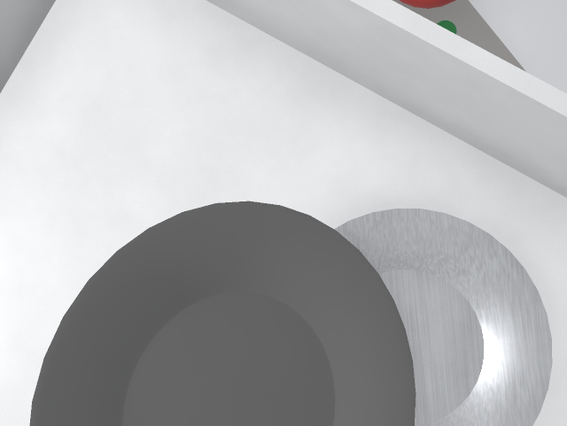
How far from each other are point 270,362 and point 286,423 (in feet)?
0.108

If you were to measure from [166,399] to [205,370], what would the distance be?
0.077 ft

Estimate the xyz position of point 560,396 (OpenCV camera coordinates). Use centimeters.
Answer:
(15.3, 10.1, 40.5)

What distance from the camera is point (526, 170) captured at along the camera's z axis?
0.406m

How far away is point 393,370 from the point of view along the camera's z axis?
397 mm

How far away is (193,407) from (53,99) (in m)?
0.203

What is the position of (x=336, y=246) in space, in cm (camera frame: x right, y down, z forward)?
(2.7, 1.7, 38.1)

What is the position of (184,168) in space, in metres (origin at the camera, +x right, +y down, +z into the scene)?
(-0.057, -0.026, 0.425)

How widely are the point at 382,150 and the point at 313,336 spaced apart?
0.376ft

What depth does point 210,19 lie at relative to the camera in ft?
1.415

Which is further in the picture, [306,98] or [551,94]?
[306,98]

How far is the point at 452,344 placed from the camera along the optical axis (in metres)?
0.406

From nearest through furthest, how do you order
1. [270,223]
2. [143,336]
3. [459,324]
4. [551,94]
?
[551,94], [143,336], [270,223], [459,324]

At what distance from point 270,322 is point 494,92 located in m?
0.156

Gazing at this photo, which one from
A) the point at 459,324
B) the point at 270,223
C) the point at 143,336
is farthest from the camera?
the point at 459,324

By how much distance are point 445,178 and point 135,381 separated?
20.5 centimetres

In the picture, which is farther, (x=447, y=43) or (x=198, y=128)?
(x=198, y=128)

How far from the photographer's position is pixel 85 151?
0.429 meters

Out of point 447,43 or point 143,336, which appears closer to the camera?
point 447,43

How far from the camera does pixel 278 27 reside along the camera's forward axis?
40.5 centimetres

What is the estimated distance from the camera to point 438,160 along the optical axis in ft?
1.373

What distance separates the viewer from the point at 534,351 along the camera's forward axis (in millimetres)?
395

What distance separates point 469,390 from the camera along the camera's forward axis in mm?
404
